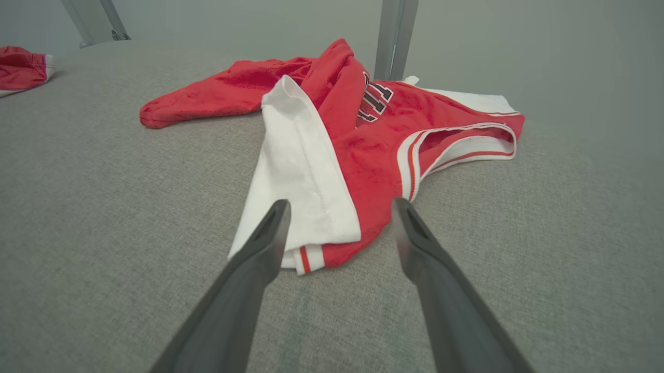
In this photo, of the point at column 413, row 118 and the garment at column 363, row 145, the one closer to the camera is the garment at column 363, row 145.
From the look of it, the point at column 453, row 320 is 62mm from the camera.
From the viewpoint, the point at column 73, row 313 is farther than the point at column 472, row 301 by approximately 76mm.
The distance from the camera to the point at column 252, row 132 is 243mm.
From where the picture was taken, the point at column 521, row 201 is about 196mm away.
The point at column 247, row 182 lies at roughly 201mm from the camera.
